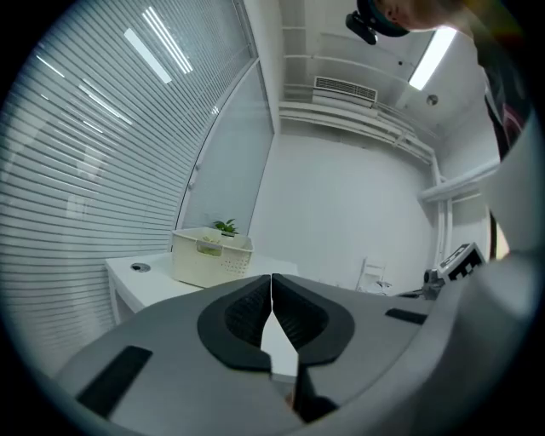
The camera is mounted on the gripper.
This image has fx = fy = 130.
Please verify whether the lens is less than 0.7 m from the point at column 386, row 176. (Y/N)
N
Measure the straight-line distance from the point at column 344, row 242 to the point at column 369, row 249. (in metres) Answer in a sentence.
The 3D distance between the point at column 344, row 242 and the point at column 369, row 249 comes to 0.42 m.
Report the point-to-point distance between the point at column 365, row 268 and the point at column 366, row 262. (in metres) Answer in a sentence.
The segment joining the point at column 365, row 268 and the point at column 366, row 262 has a length of 0.09 m.
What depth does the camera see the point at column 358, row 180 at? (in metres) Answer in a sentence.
The distance from the camera to the point at column 358, row 180 comes out to 1.74 m.
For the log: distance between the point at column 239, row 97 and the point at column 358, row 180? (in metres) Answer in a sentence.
Going straight from the point at column 239, row 97 to the point at column 358, row 180 covers 1.89 m.
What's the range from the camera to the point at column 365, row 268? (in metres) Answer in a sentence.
By my estimate, the point at column 365, row 268 is 1.53 m from the camera.
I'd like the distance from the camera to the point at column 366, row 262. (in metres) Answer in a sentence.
Along the camera's viewing axis, the point at column 366, row 262 is 1.54 m out.
